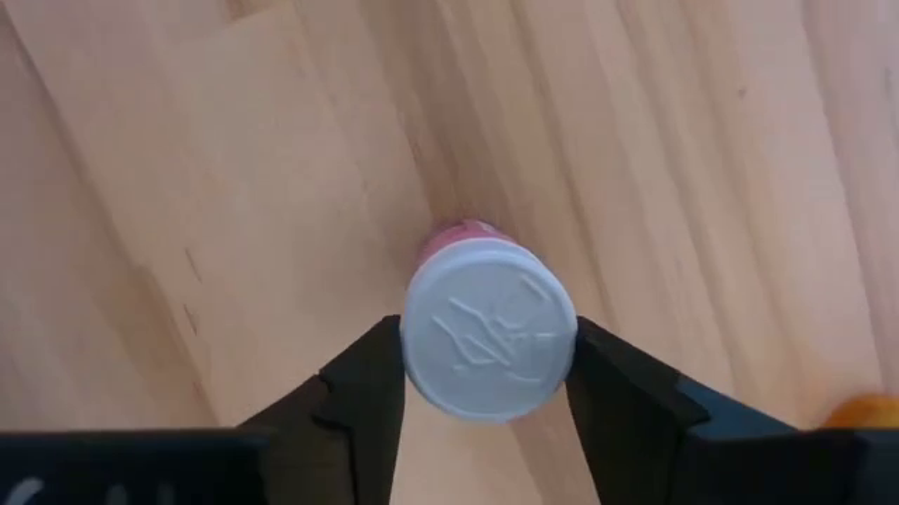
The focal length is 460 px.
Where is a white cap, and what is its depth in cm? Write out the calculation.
Location: (420, 368)
Edge pixels: (453, 413), (521, 247)
Apparent size = sqrt((521 - 453)^2 + (413 - 247)^2) = 179 px
Actual size ≈ 3.9 cm
Distance from the camera = focal length * actual size / apparent size = 460 * 3.9 / 179 = 10.0 cm
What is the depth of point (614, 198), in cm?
16.8
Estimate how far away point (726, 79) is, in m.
0.16
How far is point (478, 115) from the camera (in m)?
0.16
